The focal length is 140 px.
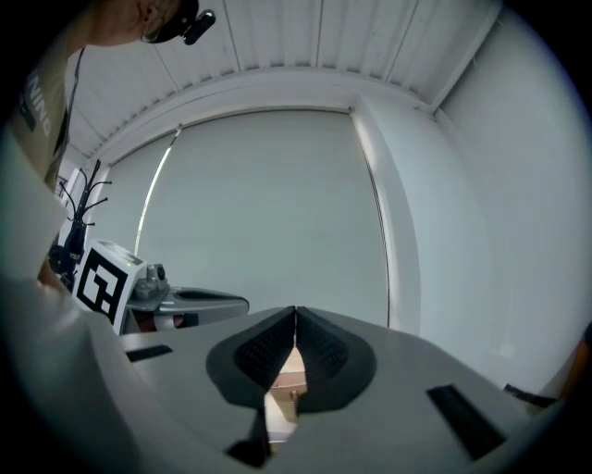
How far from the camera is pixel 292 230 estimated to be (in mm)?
723

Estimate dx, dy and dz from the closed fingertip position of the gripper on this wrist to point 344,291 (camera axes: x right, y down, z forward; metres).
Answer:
(0.243, 0.226, 0.543)

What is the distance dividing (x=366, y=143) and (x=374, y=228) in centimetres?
67.1

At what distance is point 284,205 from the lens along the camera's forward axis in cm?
76.0

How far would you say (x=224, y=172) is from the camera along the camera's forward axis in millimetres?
817

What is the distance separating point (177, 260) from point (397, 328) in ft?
4.196

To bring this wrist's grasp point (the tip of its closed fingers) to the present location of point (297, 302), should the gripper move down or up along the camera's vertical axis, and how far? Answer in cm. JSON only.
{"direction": "down", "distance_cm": 26.9}

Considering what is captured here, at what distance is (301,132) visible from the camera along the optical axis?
36.34 inches

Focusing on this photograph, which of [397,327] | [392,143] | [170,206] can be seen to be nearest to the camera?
[397,327]

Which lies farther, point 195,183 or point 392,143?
point 195,183

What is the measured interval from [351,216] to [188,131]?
1.651 metres

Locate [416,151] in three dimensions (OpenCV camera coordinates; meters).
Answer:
(0.784, -0.551, 0.666)

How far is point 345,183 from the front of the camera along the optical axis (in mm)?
809

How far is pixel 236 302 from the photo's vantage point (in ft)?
0.497

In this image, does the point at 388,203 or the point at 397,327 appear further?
the point at 388,203

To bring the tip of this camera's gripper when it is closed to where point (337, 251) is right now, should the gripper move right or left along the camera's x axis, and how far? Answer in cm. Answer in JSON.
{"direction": "right", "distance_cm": 21.2}

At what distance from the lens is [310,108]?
3.264 feet

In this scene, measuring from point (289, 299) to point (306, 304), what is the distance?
87mm

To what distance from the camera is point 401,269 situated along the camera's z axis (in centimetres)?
59.5

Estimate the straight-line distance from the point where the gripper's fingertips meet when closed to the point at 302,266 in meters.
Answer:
0.581

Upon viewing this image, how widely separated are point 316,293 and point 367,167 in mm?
879

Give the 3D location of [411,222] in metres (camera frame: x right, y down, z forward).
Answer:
(0.531, -0.059, 0.545)

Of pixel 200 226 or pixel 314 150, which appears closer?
pixel 200 226

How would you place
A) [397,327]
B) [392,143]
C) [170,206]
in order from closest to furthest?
[397,327] → [392,143] → [170,206]

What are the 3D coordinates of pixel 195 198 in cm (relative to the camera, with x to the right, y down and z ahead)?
(-65.5, -23.6, 76.9)

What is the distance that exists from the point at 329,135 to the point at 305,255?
91.6 cm

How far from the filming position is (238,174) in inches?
32.01
